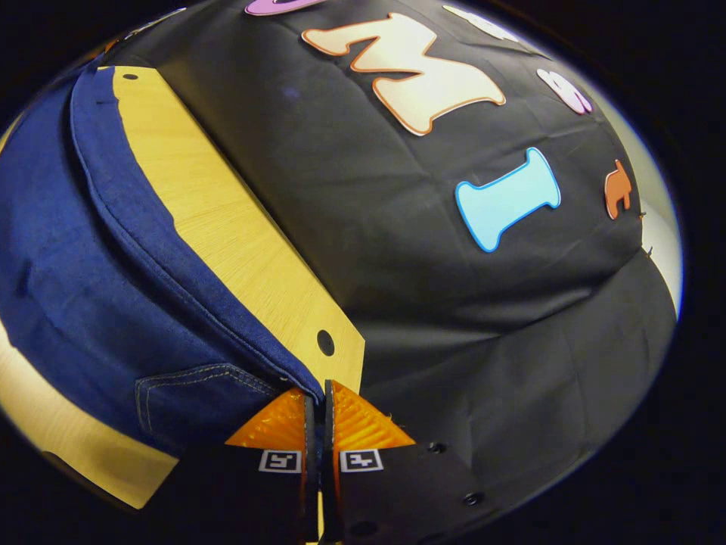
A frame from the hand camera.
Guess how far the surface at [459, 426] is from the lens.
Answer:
Depth: 553 mm.
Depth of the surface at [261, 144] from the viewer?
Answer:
It's roughly 338 mm from the lens.
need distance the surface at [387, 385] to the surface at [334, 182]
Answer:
Just about 720 mm.
